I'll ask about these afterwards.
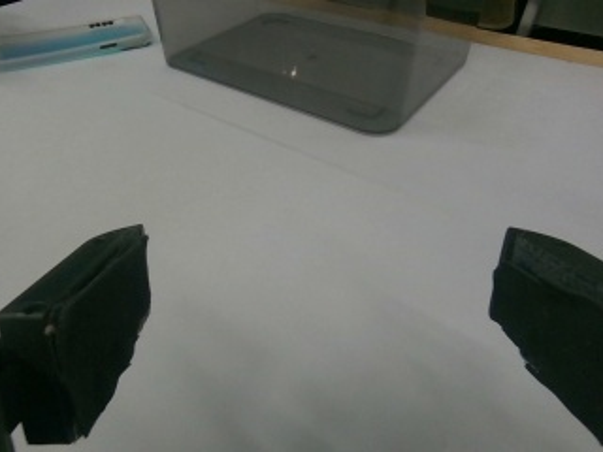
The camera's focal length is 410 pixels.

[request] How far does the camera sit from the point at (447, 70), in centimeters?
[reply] Around 31.9 centimeters.
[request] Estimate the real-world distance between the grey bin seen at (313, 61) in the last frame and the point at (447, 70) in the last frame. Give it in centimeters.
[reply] Around 11.8 centimeters.
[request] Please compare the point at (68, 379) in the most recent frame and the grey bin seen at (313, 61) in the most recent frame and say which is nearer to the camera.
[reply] The point at (68, 379) in the most recent frame.
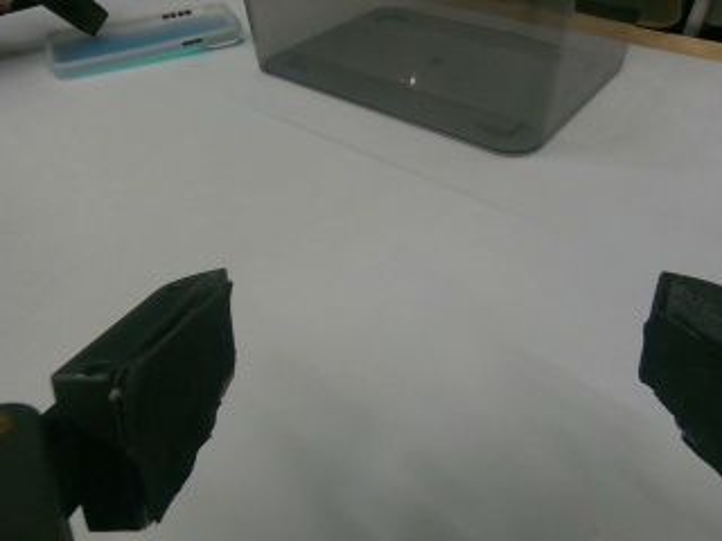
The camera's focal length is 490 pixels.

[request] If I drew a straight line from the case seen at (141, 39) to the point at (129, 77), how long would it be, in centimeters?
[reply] Around 5.7 centimeters.
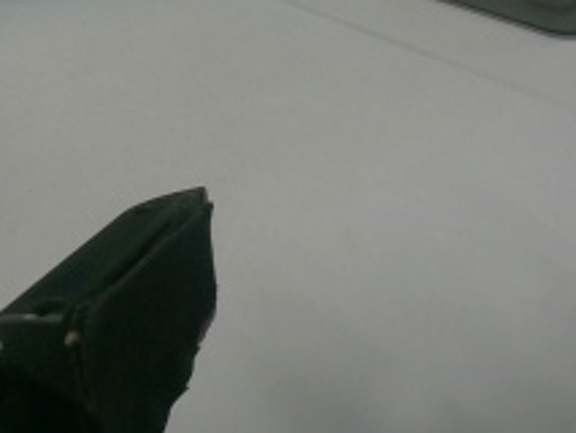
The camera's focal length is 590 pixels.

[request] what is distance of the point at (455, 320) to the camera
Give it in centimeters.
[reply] Around 16.3 centimeters.
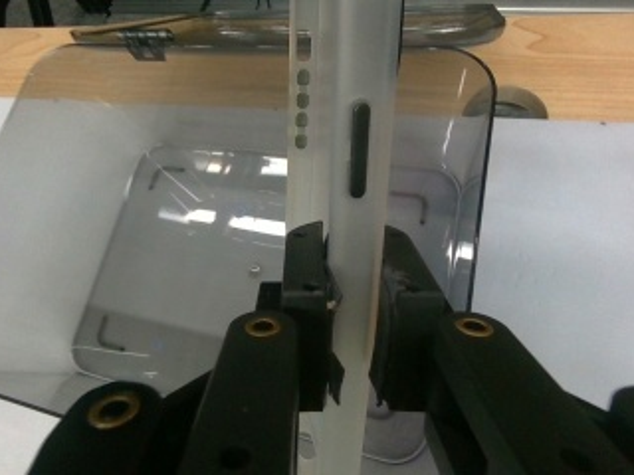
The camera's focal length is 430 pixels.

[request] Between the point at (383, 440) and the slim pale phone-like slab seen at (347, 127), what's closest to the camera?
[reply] The slim pale phone-like slab seen at (347, 127).
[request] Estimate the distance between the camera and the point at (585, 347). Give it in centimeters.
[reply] Around 21.5 centimeters.
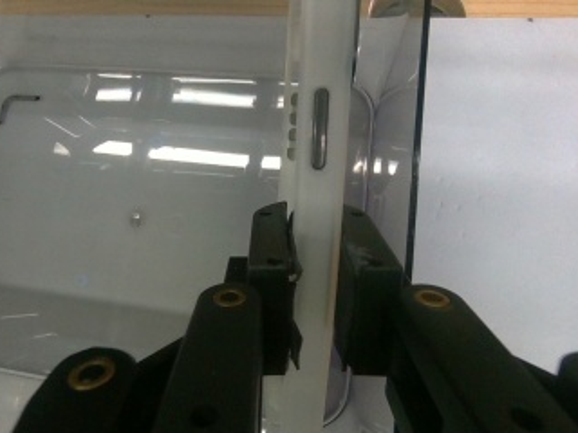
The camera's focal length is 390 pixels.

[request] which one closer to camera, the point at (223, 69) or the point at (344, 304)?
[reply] The point at (344, 304).
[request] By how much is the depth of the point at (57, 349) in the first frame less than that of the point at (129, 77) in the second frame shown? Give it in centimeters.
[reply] 31.3 centimeters.
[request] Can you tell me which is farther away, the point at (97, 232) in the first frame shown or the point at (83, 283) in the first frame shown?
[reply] The point at (97, 232) in the first frame shown.
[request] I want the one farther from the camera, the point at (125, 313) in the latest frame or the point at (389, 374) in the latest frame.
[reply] The point at (125, 313) in the latest frame.
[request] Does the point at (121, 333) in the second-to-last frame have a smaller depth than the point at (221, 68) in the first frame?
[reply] Yes.
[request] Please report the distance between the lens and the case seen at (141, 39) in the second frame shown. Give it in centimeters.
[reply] Around 40.6 centimeters.
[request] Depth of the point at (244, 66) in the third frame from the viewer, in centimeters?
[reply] Around 26.9 centimeters.
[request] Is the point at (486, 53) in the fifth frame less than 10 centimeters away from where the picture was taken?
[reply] No.
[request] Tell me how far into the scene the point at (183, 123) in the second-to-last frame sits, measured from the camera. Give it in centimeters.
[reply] Around 31.2 centimeters.
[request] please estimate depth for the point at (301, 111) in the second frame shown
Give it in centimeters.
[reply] Around 31.8 centimeters.
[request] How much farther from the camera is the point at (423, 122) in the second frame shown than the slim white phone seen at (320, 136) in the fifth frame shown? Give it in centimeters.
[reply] 21.4 centimeters.
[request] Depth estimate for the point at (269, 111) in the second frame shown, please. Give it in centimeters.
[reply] Around 32.0 centimeters.
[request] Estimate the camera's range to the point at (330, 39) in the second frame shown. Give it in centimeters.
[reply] Around 29.8 centimeters.
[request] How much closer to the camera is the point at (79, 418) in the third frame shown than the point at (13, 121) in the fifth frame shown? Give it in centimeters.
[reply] 14.4 centimeters.
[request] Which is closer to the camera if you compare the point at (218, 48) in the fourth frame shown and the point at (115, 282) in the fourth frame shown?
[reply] The point at (218, 48) in the fourth frame shown.
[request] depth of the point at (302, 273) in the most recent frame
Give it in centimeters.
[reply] Around 8.3 centimeters.
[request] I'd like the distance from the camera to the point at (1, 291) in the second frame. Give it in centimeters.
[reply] Around 22.1 centimeters.
